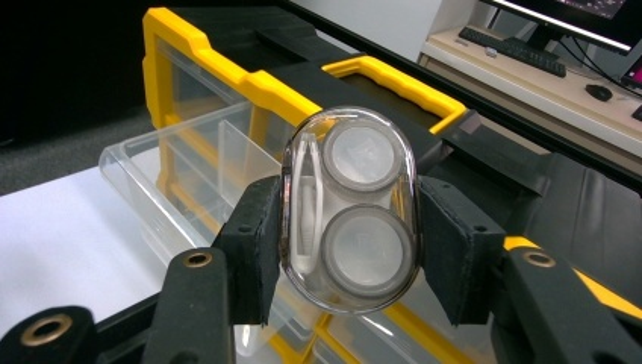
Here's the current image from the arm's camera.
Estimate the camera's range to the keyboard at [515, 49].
1313 millimetres
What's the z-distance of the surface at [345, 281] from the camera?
84 millimetres
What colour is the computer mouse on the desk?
Black
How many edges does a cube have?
A cube has twelve edges.
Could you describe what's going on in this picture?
A pair of black gripper fingers holds a small see-through case containing two round capped pots and a pale tweezer-like tool. Behind it is a black and yellow storage unit with clear plastic drawers, one of them pulled open. A desk with computer equipment can be seen in the upper right.
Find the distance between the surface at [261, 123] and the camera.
247 millimetres
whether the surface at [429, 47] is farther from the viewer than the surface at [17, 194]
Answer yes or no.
Yes
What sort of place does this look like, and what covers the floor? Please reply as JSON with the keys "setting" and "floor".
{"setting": "office or lab workspace", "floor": "dark grey, carpet-like"}
